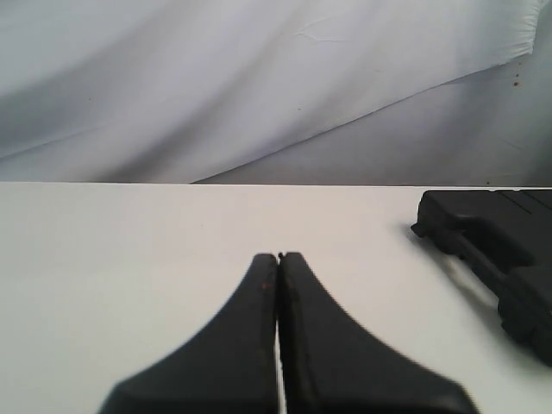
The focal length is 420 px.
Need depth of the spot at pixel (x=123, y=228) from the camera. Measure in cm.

roughly 56.3 centimetres

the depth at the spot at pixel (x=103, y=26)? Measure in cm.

roughly 80.1 centimetres

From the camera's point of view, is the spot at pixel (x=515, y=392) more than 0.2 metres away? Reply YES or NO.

YES

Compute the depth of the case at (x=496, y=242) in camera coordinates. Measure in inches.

roughly 19.4 inches

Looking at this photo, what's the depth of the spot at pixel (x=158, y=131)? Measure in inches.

roughly 35.6 inches

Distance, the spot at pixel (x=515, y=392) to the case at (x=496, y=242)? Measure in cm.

roughly 18.4 centimetres

